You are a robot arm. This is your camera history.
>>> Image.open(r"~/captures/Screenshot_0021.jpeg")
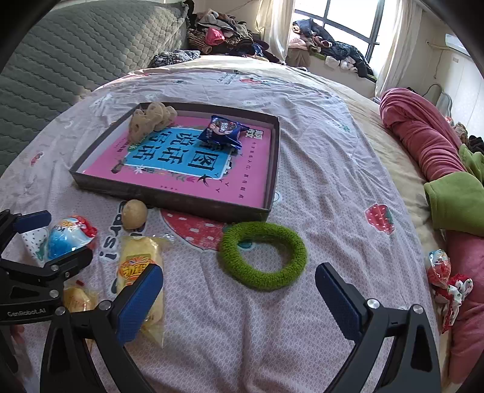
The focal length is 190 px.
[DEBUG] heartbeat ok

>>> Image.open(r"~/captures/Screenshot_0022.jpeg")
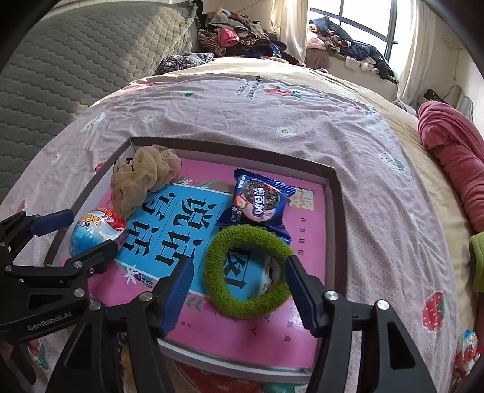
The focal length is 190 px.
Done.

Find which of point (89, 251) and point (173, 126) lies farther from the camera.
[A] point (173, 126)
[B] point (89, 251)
[A] point (173, 126)
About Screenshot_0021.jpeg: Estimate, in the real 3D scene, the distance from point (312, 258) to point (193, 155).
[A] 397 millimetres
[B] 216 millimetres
[B] 216 millimetres
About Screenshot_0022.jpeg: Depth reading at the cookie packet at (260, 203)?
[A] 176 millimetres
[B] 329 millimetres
[A] 176 millimetres
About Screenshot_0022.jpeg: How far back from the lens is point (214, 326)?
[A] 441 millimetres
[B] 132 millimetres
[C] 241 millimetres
[B] 132 millimetres
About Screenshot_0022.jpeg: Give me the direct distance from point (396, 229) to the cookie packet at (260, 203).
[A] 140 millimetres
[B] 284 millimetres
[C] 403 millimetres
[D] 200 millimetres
[D] 200 millimetres
